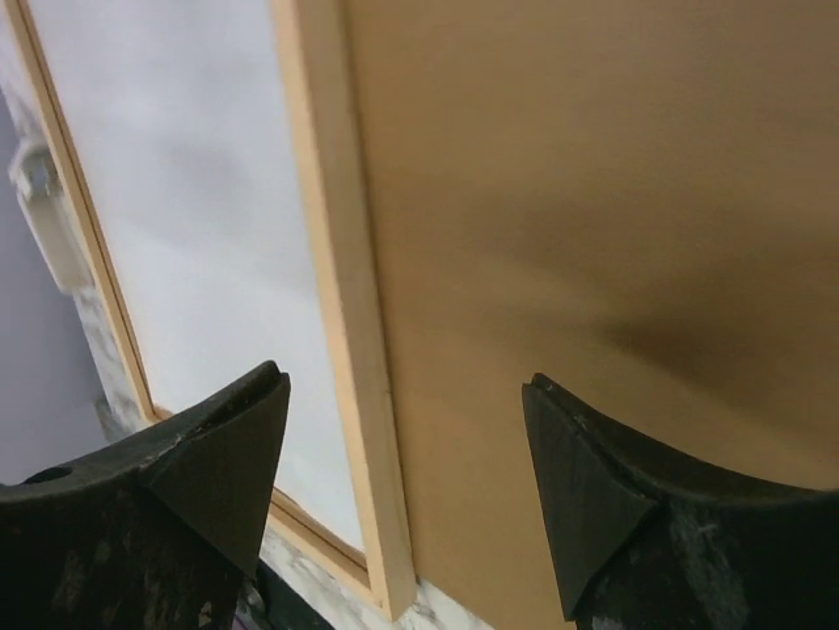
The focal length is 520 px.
distance from fingertips to the rail seen at [367, 381]: 0.091 m
